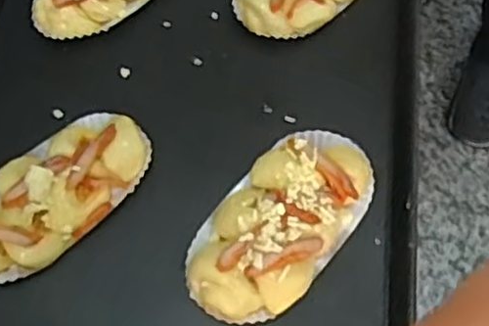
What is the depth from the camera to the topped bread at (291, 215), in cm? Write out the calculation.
Edges: (349, 139), (211, 316)
Real size across the view ≈ 17.2 cm
Apparent size = √((349 - 211)² + (316 - 139)²) = 224 px
Focal length ≈ 690 px
Distance from the camera = focal length · real size / apparent size = 690 · 17.2 / 224 = 53.0 cm
